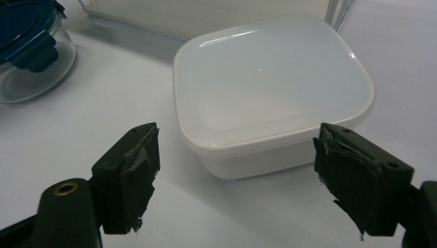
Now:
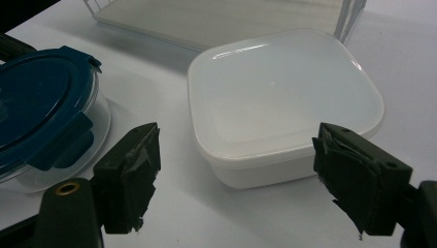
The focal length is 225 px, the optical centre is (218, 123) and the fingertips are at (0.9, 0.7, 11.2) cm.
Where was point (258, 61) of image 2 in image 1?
[247, 48]
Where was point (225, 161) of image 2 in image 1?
[211, 150]
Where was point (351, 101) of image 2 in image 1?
[341, 87]
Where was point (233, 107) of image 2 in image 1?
[219, 96]
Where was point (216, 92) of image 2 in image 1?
[202, 80]
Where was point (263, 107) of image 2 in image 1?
[251, 95]
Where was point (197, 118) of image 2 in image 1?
[179, 106]
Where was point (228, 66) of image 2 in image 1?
[215, 54]
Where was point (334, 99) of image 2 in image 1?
[324, 86]
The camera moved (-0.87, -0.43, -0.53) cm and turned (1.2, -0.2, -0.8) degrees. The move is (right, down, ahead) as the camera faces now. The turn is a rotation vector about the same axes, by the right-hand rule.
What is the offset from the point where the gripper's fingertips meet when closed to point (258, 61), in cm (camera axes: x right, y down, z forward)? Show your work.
In image 1: (247, 48)
Lens distortion: small
Corrected for the turn = (247, 48) rotated by (-1.2, 0.2, 0.8) degrees = (249, 54)
Shift in x = 249 - 258 = -9 px, too small to triangulate
Depth ~ 17.7 cm
Right of the camera = (x - centre x) * depth / focal length = (258 - 218) * 17.7 / 225 = 3.1 cm
Down from the camera = (y - centre y) * depth / focal length = (61 - 123) * 17.7 / 225 = -4.9 cm
From the fingertips = (right, down, depth) - fingertips = (3.1, -4.9, 17.7) - (0.9, 0.7, 11.2) = (2.2, -5.6, 6.5) cm
Would closing now pinch that exact spot? no
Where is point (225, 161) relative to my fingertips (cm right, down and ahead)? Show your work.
In image 1: (211, 150)
Lens distortion: small
Corrected for the turn = (211, 150) rotated by (-1.2, 0.2, 0.8) degrees = (211, 155)
Shift in x = 211 - 225 = -14 px
Pixels from centre = 211 - 218 = -7 px
Depth = (focal length * move right - pixels from centre * move ahead) / shift = (225 * (-0.87) - (-7) * (-0.53)) / (-14) = (-195.75 - 3.71) / (-14) = -199.46 / (-14) = 14.2 cm
Right of the camera = (x - centre x) * depth / focal length = (225 - 218) * 14.2 / 225 = 0.4 cm
Down from the camera = (y - centre y) * depth / focal length = (161 - 123) * 14.2 / 225 = 2.4 cm
From the fingertips = (right, down, depth) - fingertips = (0.4, 2.4, 14.2) - (0.9, 0.7, 11.2) = (-0.5, 1.7, 3.0) cm
Would closing now pinch that exact spot? no
